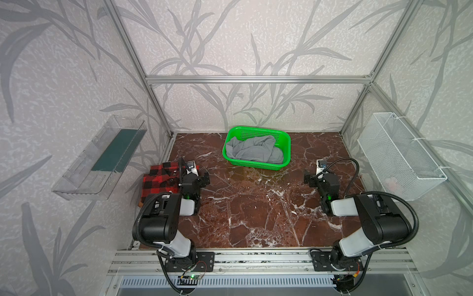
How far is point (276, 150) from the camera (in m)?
1.091
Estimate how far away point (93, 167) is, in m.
0.668
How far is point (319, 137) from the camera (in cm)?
122.7
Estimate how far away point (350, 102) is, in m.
1.119
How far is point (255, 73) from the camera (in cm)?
97.3
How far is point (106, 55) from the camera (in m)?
0.731
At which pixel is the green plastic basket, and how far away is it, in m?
(259, 148), 1.093 m
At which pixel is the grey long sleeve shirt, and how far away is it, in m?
(261, 149), 1.092 m
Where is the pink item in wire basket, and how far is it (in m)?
(390, 182), 0.760 m
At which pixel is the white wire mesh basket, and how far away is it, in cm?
(395, 168), 81.7 cm
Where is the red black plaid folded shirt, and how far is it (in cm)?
(164, 177), 91.6 cm
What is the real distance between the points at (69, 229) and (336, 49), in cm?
128.1
